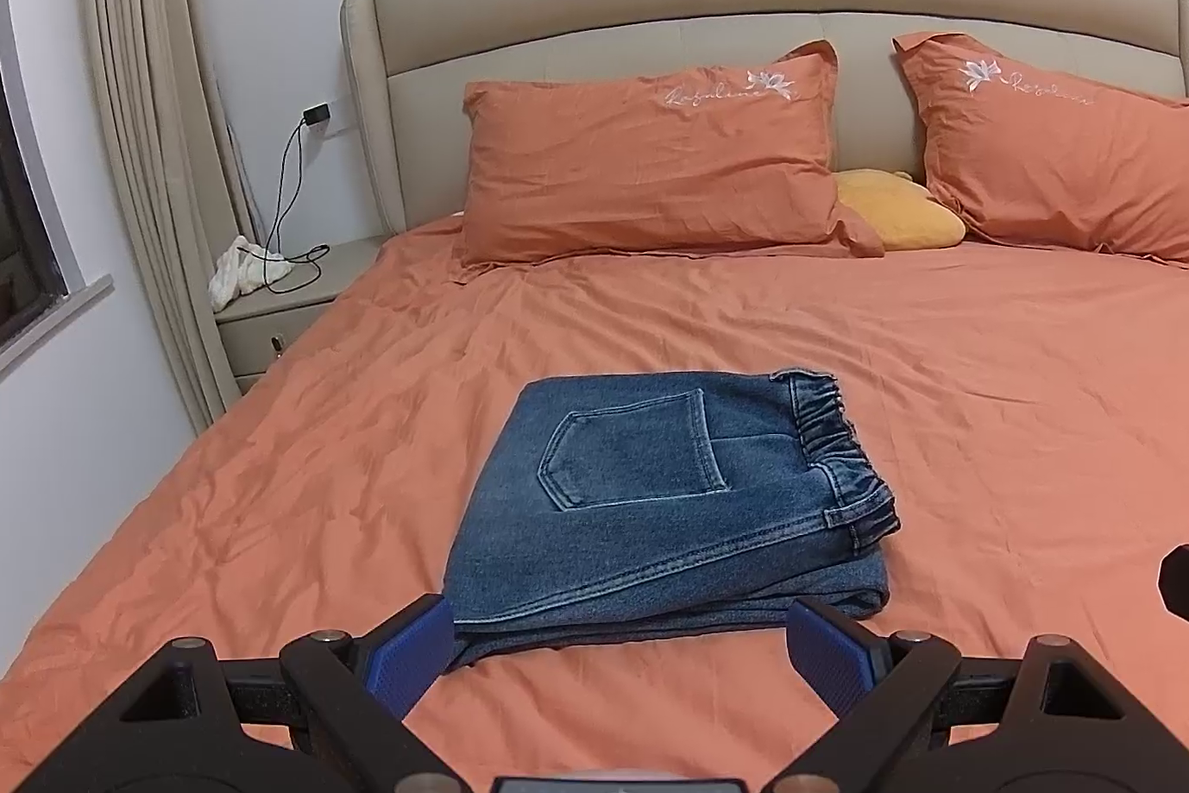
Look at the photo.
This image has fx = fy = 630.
The depth of the jeans at <670, 501> relative to the yellow cushion at <901, 210>, from the camera's perspective: closer.
To reach the yellow cushion at <901, 210>, the jeans at <670, 501> would have to move horizontally in the image, toward the right.
Vertical direction in the photo, the yellow cushion at <901, 210> to the jeans at <670, 501>: down.
